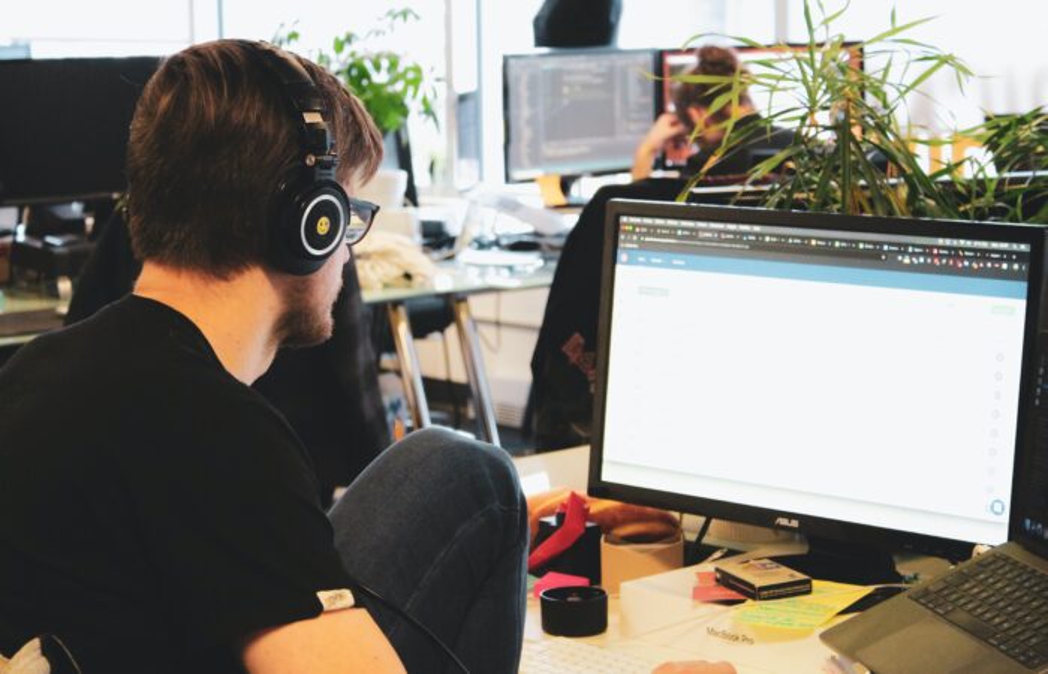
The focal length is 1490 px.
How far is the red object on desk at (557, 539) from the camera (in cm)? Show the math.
Edges: (582, 495), (534, 572)
Physical size ≈ 10.1 cm
Size in the image = √((582 − 534)² + (572 − 495)²) = 91 px
Depth = focal length × physical size / size in the image = 1490 × 10.1 / 91 = 165.4 cm
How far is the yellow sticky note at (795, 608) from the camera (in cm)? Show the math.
Edges: (747, 625), (870, 586)
Physical size ≈ 13.0 cm
Size in the image = √((870 − 747)² + (625 − 586)²) = 129 px
Depth = focal length × physical size / size in the image = 1490 × 13.0 / 129 = 150.2 cm
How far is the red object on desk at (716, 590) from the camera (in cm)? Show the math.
Edges: (691, 594), (746, 599)
Physical size ≈ 5.8 cm
Size in the image = √((746 − 691)² + (599 − 594)²) = 55 px
Depth = focal length × physical size / size in the image = 1490 × 5.8 / 55 = 157.1 cm
